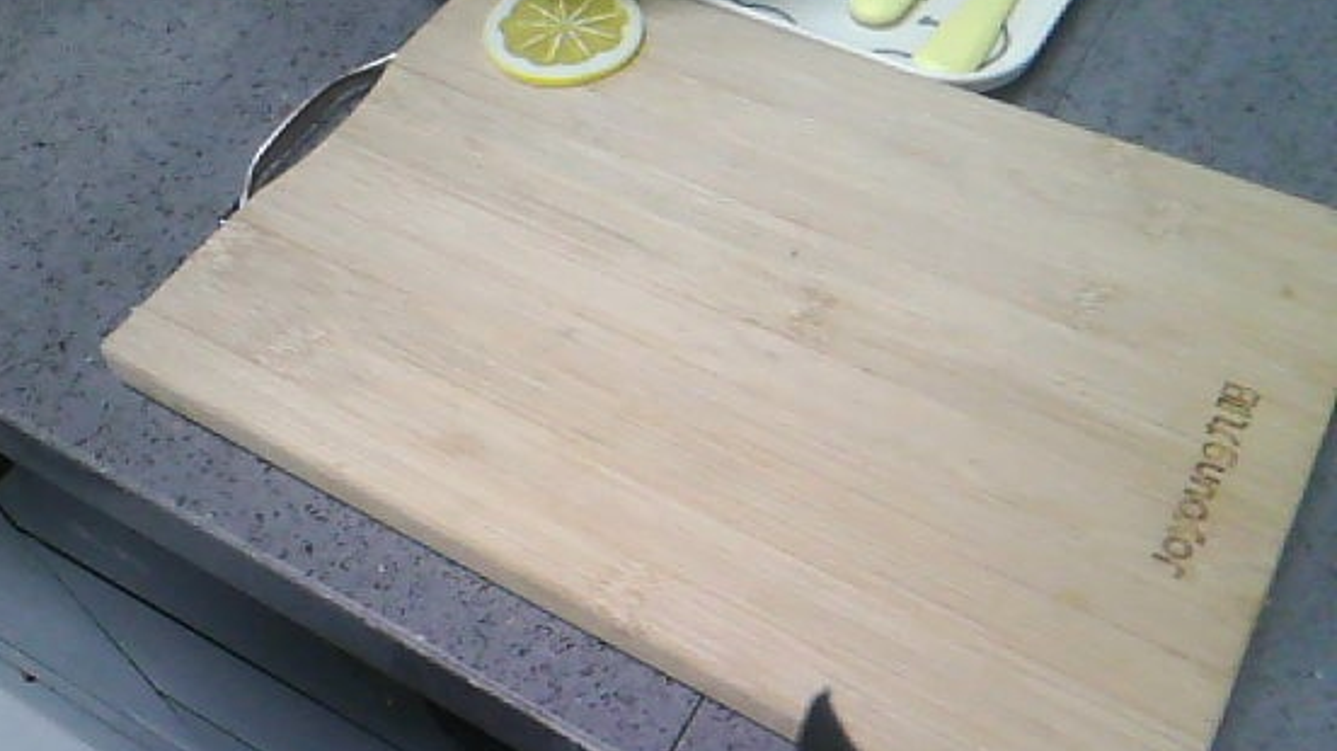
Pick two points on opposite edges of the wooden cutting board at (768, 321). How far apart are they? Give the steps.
True size ≈ 32.1 cm
Opposite edges: (360, 106), (1267, 584)
Size in pixels = sqrt((1267 - 360)^2 + (584 - 106)^2) = 1025 px
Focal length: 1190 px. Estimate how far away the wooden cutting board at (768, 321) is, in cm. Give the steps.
Distance = focal length * true size / size in pixels = 1190 * 32.1 / 1025 = 37.3 cm
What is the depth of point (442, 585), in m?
0.342
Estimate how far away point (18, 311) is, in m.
0.405
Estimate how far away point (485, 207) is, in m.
0.397
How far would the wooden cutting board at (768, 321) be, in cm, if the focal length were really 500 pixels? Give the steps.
Distance = focal length * true size / size in pixels = 500 * 32.1 / 1025 = 15.7 cm
